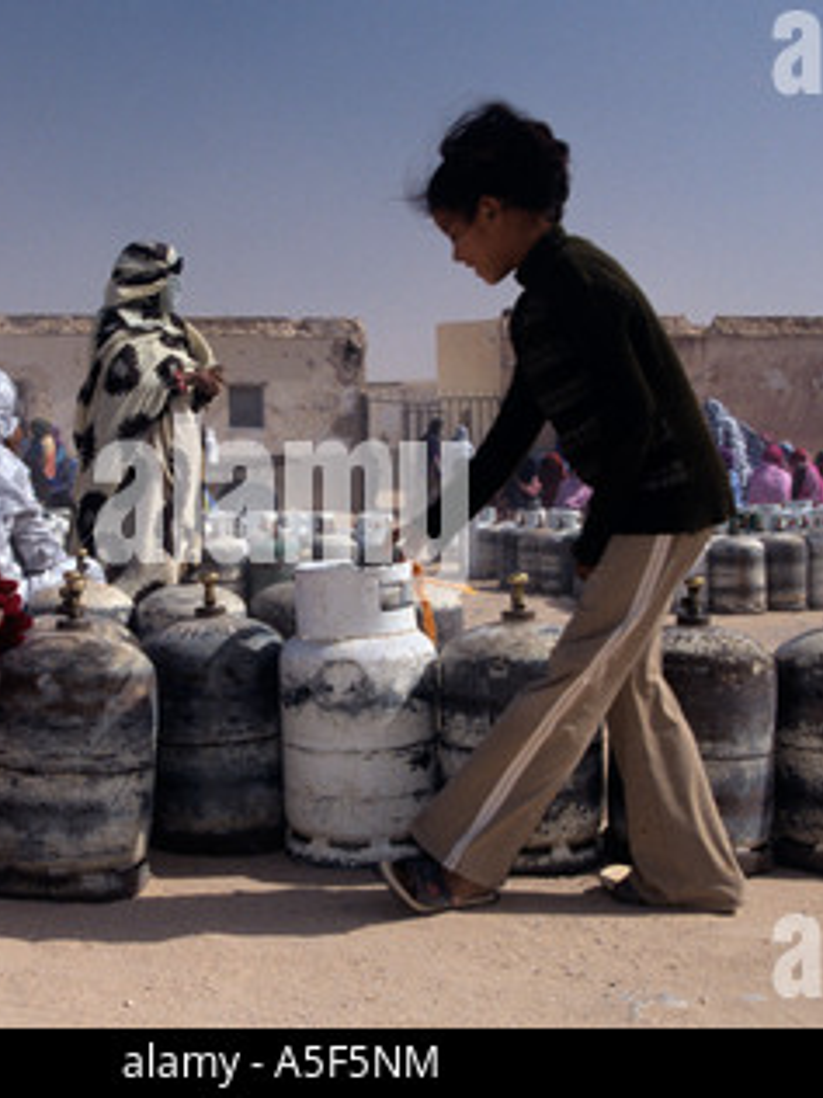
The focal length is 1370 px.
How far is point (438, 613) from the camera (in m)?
6.078
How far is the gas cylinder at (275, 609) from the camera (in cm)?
595.3
